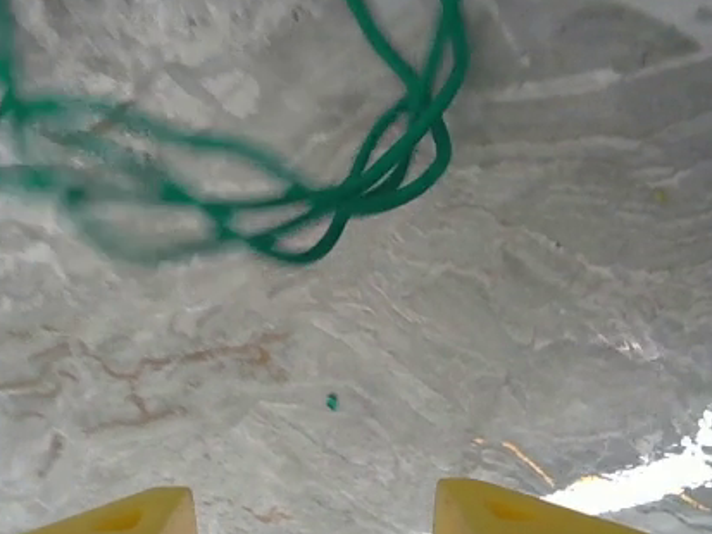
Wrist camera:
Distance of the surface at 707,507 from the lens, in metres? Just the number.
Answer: 0.145
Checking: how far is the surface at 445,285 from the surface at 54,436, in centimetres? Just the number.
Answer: 15.4
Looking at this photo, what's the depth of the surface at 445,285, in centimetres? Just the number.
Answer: 15.7
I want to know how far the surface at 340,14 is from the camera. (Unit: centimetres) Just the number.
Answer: 15.3
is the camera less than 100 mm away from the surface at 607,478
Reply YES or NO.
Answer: NO
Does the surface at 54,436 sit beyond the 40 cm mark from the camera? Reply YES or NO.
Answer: NO
